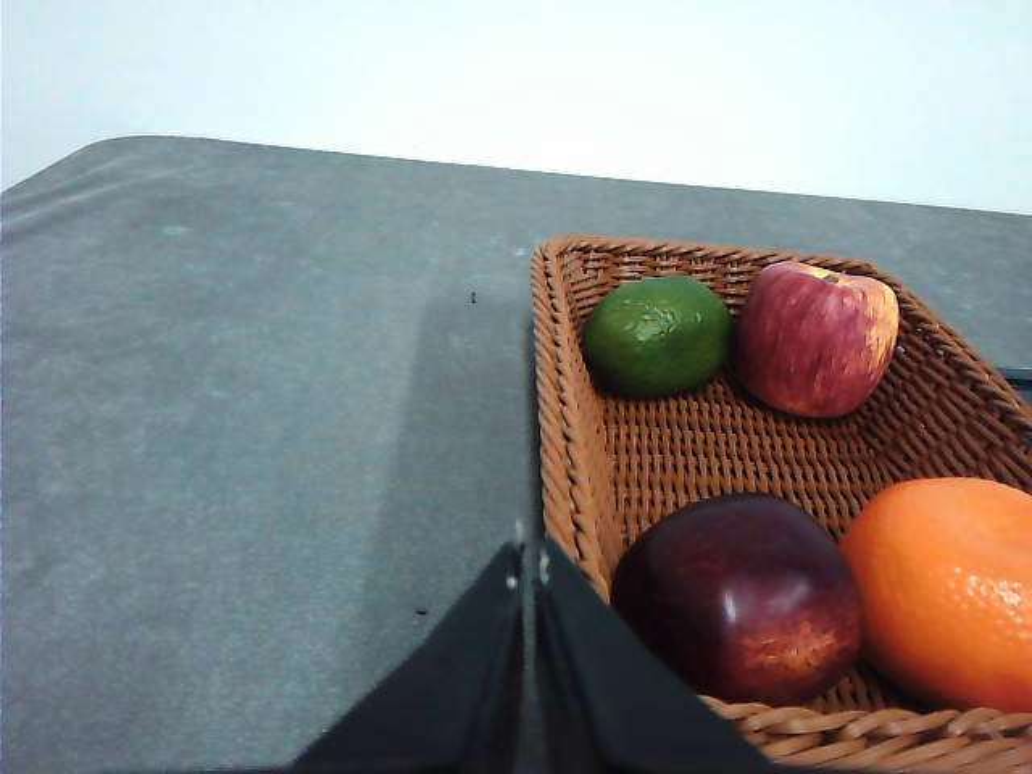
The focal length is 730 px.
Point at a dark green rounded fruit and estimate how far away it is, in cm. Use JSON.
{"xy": [657, 334], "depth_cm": 33.4}
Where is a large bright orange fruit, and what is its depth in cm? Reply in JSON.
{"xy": [944, 589], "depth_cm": 20.6}
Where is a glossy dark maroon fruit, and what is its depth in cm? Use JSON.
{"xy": [740, 595], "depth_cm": 19.1}
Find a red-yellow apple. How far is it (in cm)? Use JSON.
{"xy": [818, 337], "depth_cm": 32.7}
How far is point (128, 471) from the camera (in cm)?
30.4
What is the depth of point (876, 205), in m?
0.735
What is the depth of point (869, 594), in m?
0.219
